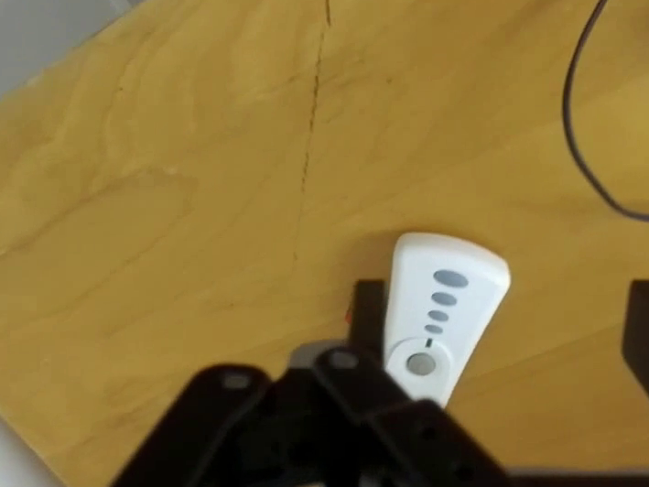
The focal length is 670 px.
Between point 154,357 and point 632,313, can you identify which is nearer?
point 632,313

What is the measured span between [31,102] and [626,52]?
301mm

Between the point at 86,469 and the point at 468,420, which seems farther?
the point at 86,469

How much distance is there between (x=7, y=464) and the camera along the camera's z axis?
53.5cm

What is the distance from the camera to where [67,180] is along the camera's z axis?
38.8cm

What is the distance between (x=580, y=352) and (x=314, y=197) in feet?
0.58

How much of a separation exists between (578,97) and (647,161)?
0.05m

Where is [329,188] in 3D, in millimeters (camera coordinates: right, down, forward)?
(3, -29, 358)

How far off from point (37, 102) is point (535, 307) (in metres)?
0.29

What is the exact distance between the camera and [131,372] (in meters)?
0.44

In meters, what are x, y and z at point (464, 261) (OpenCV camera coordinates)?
(0.071, 0.009, 0.334)

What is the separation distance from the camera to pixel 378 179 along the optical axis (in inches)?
13.78

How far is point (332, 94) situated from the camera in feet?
1.10

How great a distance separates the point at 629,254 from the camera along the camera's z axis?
342 millimetres

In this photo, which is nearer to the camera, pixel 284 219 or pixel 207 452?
pixel 207 452

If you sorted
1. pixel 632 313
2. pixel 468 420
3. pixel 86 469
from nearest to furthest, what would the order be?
1. pixel 632 313
2. pixel 468 420
3. pixel 86 469

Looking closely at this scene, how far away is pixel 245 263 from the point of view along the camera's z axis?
1.278ft

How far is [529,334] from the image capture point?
0.38m

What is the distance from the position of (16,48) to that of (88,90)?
0.42 m

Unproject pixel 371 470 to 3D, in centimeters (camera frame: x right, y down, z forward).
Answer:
(0.7, 3.4, 10.0)

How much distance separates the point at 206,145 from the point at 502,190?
0.16 m

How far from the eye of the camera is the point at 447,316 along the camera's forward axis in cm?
34.3

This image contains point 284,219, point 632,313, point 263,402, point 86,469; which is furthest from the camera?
point 86,469
